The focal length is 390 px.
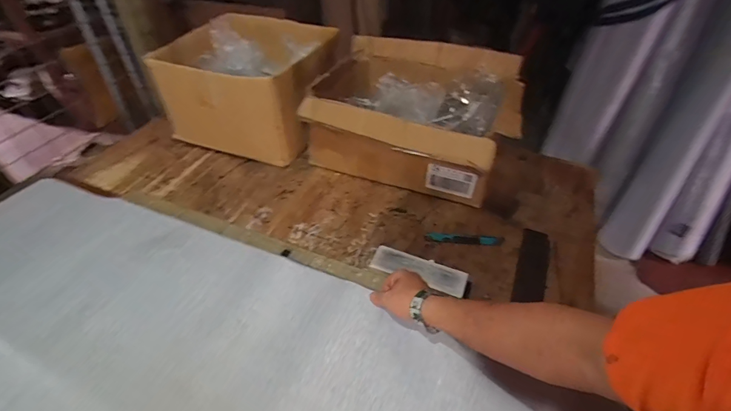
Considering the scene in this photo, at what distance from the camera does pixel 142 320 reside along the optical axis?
66.2 centimetres

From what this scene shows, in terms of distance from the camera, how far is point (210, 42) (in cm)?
105.1

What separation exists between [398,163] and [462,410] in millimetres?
532

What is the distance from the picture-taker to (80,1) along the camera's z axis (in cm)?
110.2

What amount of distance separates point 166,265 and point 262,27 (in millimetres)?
829

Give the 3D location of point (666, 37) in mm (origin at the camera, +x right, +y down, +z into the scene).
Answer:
(1002, -558, 1311)

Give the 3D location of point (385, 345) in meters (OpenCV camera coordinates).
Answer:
(0.032, 0.222, 0.623)

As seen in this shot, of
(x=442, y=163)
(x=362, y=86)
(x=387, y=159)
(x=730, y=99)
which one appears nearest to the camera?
(x=442, y=163)

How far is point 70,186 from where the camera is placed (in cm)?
94.0

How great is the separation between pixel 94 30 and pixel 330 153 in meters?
0.821

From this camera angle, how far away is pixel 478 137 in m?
0.777

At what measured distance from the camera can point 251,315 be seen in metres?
0.671

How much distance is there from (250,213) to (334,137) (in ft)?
0.878

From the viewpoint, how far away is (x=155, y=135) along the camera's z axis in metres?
1.104

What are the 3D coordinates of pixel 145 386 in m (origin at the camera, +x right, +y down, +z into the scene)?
(-0.328, 0.269, 0.585)

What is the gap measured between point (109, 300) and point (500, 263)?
0.724 metres

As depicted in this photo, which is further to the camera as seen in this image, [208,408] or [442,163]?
[442,163]

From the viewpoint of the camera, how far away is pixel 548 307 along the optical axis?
0.454m

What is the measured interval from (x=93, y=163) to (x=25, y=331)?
542 millimetres

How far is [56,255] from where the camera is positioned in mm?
782

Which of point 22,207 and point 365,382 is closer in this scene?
point 365,382

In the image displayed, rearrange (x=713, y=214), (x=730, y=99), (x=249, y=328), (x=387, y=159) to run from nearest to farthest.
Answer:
(x=249, y=328), (x=387, y=159), (x=730, y=99), (x=713, y=214)
